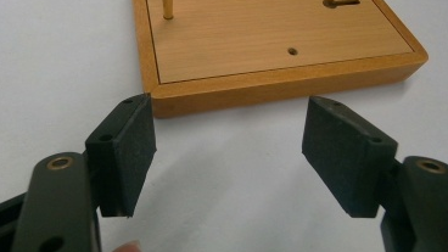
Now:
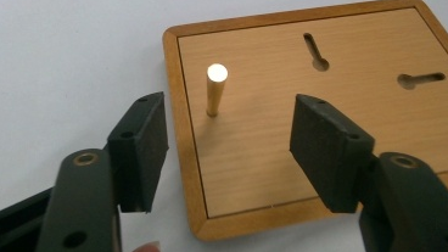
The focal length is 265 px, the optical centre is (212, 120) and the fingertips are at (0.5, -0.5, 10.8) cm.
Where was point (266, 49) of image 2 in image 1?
out of view
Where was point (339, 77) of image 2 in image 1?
out of view
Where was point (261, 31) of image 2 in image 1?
out of view
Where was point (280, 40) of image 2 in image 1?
out of view
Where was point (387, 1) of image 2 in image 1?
out of view
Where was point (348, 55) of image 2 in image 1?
out of view
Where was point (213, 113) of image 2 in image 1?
[169, 17]
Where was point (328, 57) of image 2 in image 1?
out of view
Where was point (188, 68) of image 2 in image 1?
out of view
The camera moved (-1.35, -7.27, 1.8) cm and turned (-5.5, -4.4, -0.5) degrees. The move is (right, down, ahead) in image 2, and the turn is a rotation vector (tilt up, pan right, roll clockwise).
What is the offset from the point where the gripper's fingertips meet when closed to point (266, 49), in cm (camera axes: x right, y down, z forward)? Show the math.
Match in image 1: out of view, so can't triangulate
Depth by eye ≈ 15.2 cm
Right of the camera = (x − centre x) × depth / focal length = (266 − 212) × 15.2 / 265 = 3.1 cm
Down from the camera = (y − centre y) × depth / focal length = (49 − 120) × 15.2 / 265 = -4.1 cm
From the fingertips = (right, down, depth) − fingertips = (3.1, -4.1, 15.2) − (0.5, -0.5, 10.8) = (2.6, -3.6, 4.4) cm
Would closing now pinch that exact spot? no
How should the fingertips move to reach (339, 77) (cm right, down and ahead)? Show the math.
Match in image 1: out of view, so can't triangulate
Depth by eye ≈ 14.4 cm
Right of the camera = (x − centre x) × depth / focal length = (339 − 212) × 14.4 / 265 = 6.9 cm
Down from the camera = (y − centre y) × depth / focal length = (77 − 120) × 14.4 / 265 = -2.3 cm
From the fingertips = (right, down, depth) − fingertips = (6.9, -2.3, 14.4) − (0.5, -0.5, 10.8) = (6.4, -1.8, 3.6) cm
Would closing now pinch that exact spot? no
